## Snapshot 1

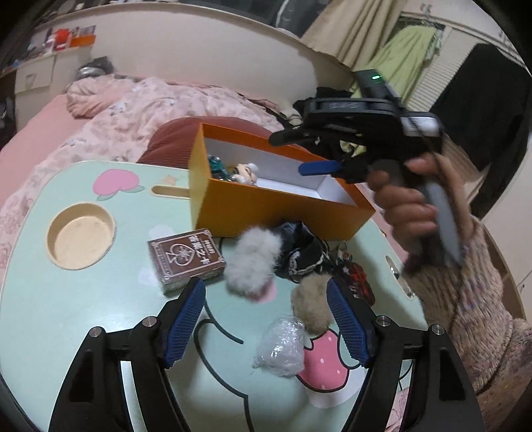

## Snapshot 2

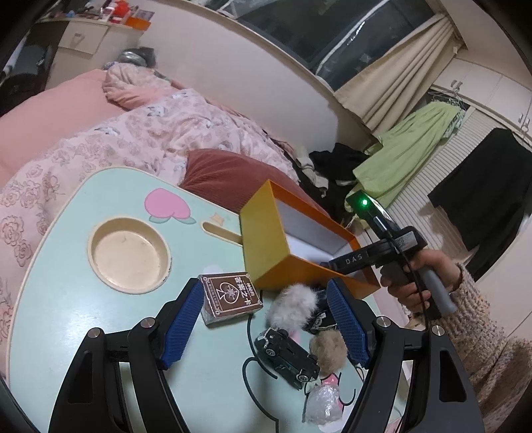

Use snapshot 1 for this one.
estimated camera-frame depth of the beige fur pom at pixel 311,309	0.162 meters
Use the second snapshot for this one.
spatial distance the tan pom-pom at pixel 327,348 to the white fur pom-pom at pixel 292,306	0.070 meters
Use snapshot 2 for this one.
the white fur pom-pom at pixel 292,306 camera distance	0.181 meters
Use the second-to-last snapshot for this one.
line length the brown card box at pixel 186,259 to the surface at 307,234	0.114 meters
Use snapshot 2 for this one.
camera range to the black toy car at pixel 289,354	0.156 meters
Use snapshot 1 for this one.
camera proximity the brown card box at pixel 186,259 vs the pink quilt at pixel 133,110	the brown card box
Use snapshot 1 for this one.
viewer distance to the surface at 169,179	0.235 meters
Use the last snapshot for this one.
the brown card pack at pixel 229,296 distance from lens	0.169 meters
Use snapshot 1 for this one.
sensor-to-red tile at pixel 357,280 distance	0.218 meters
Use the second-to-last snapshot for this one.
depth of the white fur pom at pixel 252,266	0.163 meters
